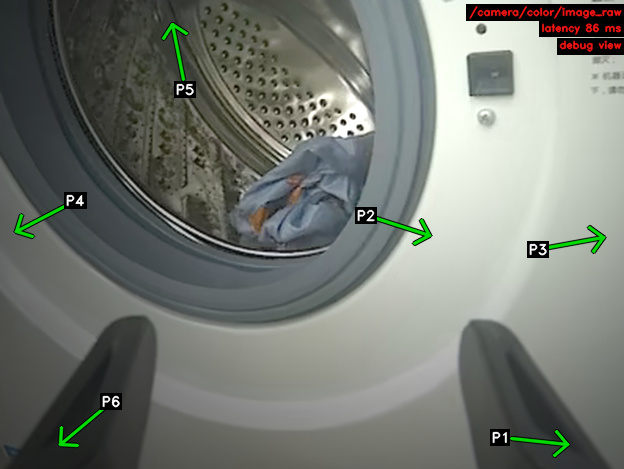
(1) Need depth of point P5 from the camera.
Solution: 87.3cm.
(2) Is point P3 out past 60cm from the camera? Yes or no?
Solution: No.
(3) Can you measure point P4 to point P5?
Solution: 36.7cm.
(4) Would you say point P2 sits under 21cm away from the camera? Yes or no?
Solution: No.
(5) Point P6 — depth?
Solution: 8.4cm.
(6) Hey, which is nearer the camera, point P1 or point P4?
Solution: Point P1.
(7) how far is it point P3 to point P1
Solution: 32.1cm.
